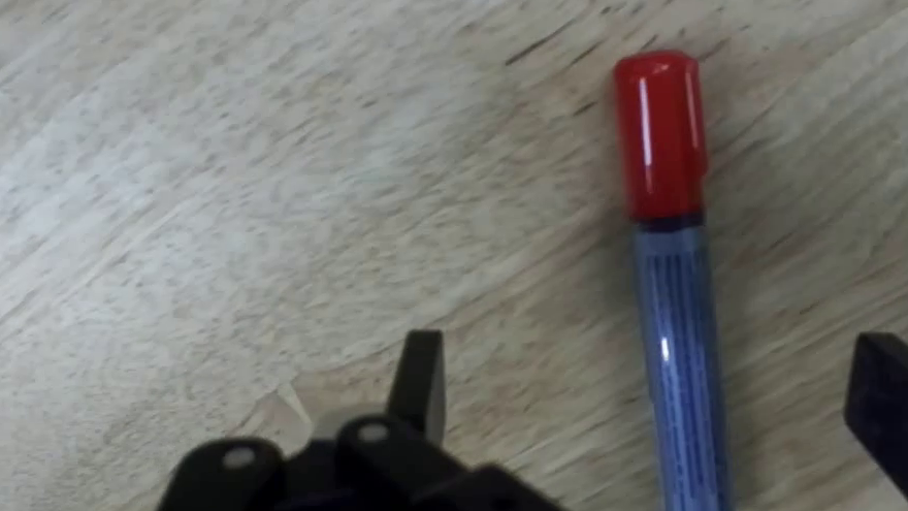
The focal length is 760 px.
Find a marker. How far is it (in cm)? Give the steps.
Location: (658, 99)
Opposite edges: (638, 292), (711, 284)
Size in pixels = √((711 - 638)² + (292 - 284)²) = 73 px
Physical size ≈ 1.7 cm
Distance = focal length · physical size / size in pixels = 760 · 1.7 / 73 = 17.7 cm
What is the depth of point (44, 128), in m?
0.191
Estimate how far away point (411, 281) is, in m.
0.197
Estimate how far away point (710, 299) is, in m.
0.181
